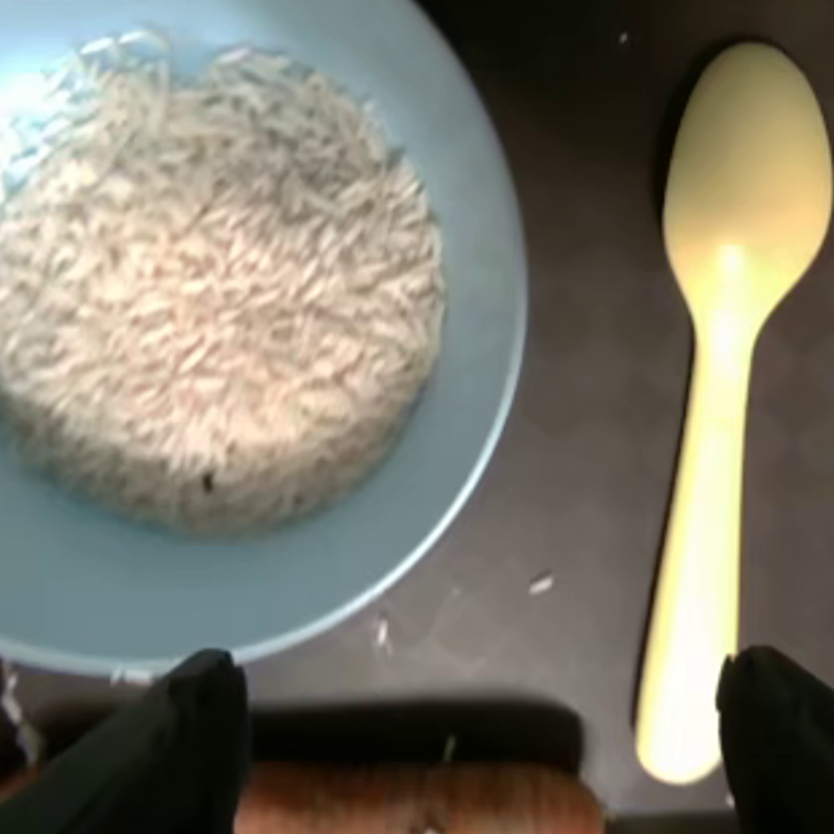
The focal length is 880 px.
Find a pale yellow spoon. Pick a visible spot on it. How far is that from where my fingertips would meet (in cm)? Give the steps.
Where the fingertips would meet: pixel (467, 695), depth ≈ 9.5 cm
Pale yellow spoon: pixel (749, 170), depth ≈ 16.7 cm
Forward = object depth - fingertip depth = 16.7 - 9.5 = 7.2 cm
Right of the fingertips ≈ 5.3 cm
Down from the fingertips ≈ -7.5 cm
Distance = √(forward² + right² + down²) = √(7.2² + 5.3² + (-7.5)²) = 11.7 cm
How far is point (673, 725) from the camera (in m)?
0.199
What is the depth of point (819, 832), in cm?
7.2
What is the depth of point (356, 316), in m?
0.161
